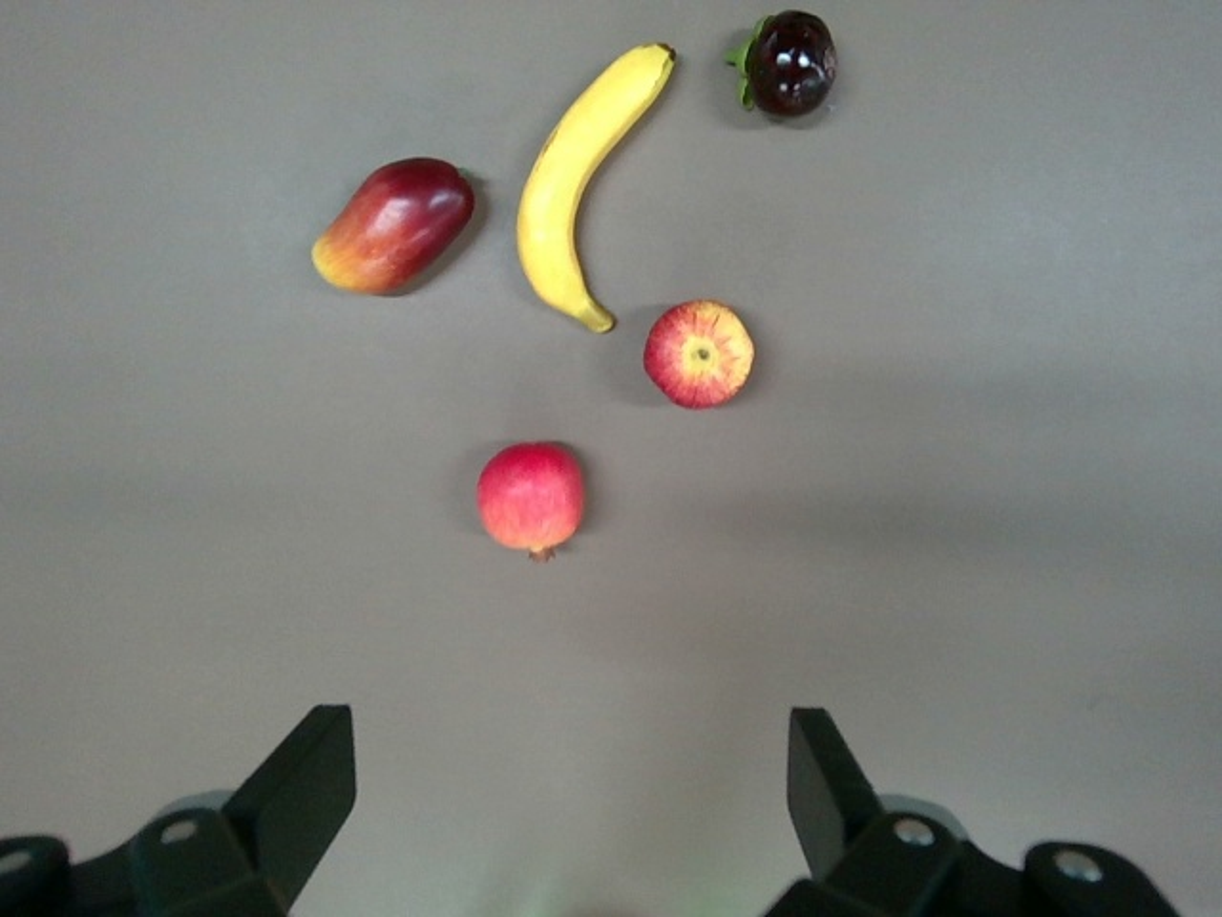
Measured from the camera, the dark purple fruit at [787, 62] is 45.6 centimeters away.
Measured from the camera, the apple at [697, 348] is 48.6 centimeters away.
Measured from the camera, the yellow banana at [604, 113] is 48.2 centimeters away.
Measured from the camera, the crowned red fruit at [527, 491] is 51.4 centimeters away.
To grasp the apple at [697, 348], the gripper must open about 7.1 centimeters.
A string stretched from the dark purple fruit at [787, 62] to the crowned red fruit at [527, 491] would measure 32.1 centimeters.
